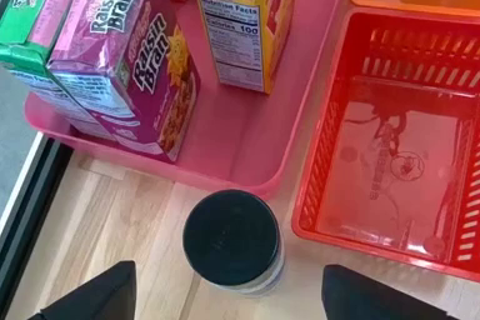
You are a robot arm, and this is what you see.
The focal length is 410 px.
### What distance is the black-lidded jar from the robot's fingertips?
7 cm

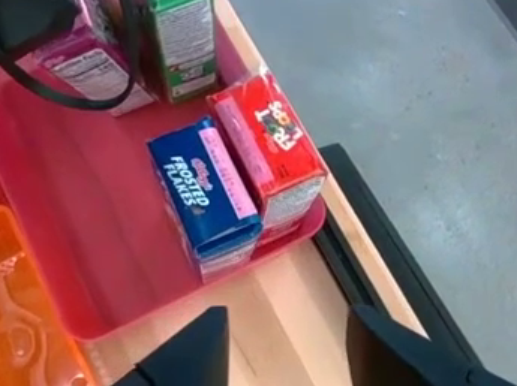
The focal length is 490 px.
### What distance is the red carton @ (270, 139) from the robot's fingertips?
17 cm

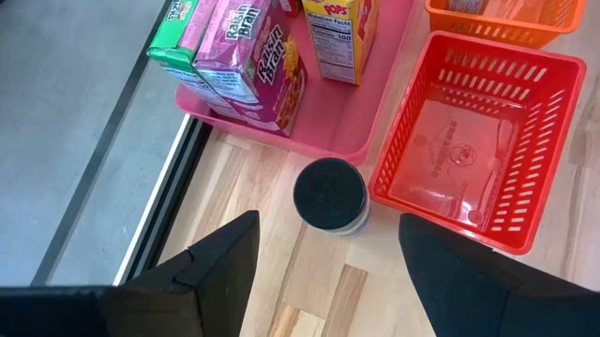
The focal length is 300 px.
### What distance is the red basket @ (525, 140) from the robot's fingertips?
23 cm

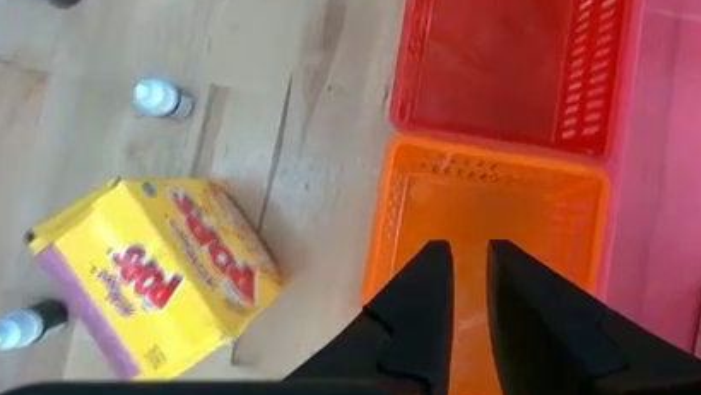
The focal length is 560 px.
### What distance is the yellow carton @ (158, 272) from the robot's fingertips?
14 cm

